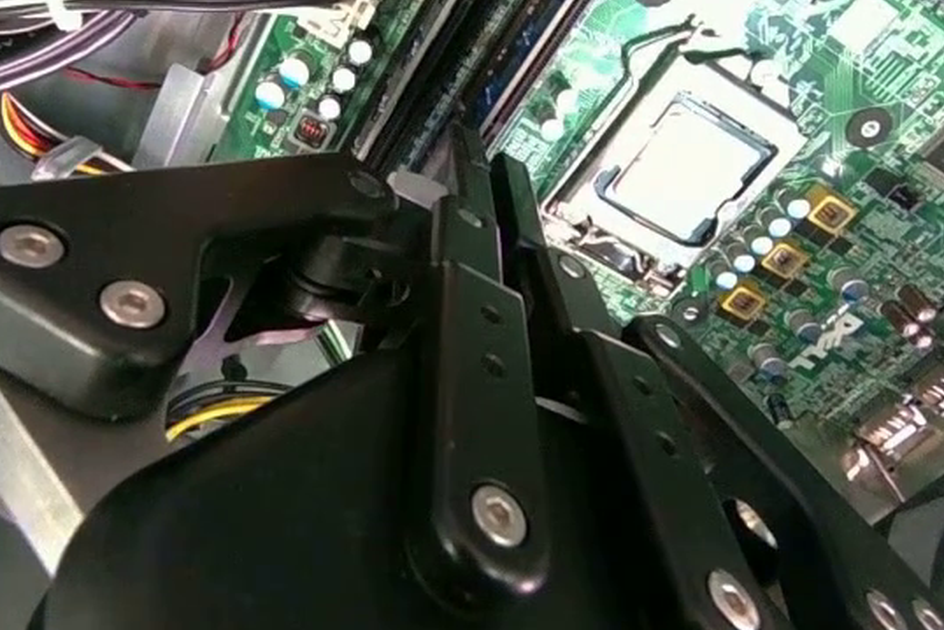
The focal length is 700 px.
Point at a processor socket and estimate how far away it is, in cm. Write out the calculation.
Location: (692, 141)
Edge pixels: (589, 255), (743, 81)
Apparent span = sqrt((743 - 589)^2 + (255 - 81)^2) = 232 px
Physical span ≈ 6.5 cm
Distance from the camera = focal length * physical span / apparent span = 700 * 6.5 / 232 = 19.6 cm
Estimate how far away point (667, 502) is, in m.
0.077
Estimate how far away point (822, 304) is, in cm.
22.2
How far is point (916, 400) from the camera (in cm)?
23.4
